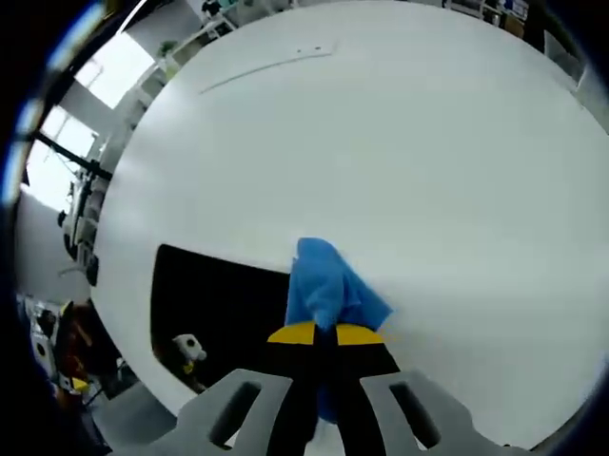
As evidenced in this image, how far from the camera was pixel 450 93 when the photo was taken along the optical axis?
0.495 ft

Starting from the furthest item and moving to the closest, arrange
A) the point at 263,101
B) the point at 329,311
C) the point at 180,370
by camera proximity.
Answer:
the point at 263,101, the point at 180,370, the point at 329,311

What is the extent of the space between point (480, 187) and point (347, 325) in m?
0.15

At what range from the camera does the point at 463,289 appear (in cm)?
11.1

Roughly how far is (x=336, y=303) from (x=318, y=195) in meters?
0.09

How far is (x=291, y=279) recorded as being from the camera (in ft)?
0.39

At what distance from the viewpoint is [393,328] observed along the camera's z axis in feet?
0.39

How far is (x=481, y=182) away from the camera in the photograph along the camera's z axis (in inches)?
4.87

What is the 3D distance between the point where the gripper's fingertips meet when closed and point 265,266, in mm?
64

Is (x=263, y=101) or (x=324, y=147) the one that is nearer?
(x=324, y=147)

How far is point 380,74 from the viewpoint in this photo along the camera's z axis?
0.593 ft

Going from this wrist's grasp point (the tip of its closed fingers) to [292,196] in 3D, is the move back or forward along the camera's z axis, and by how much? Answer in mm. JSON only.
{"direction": "forward", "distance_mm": 37}

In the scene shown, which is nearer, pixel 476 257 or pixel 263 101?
pixel 476 257

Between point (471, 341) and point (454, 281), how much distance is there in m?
0.05

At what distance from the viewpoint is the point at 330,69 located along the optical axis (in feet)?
0.67

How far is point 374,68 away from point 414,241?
0.23m

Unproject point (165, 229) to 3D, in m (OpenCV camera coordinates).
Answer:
(-0.195, -0.004, 0.207)

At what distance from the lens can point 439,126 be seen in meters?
0.14

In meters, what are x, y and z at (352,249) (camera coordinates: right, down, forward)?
(0.026, 0.012, 0.141)

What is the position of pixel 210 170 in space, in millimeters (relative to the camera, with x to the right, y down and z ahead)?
(-123, -73, 205)

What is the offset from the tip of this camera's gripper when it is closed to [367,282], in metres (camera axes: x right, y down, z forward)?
(0.024, -0.021, 0.004)

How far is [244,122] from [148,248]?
21.8cm

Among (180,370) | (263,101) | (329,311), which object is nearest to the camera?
(329,311)

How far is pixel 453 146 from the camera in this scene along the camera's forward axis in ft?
0.45

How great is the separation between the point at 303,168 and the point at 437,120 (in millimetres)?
142

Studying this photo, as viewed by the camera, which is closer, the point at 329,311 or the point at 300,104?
the point at 329,311

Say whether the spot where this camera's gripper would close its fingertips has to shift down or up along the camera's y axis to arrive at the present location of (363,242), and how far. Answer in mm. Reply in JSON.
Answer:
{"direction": "up", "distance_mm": 48}
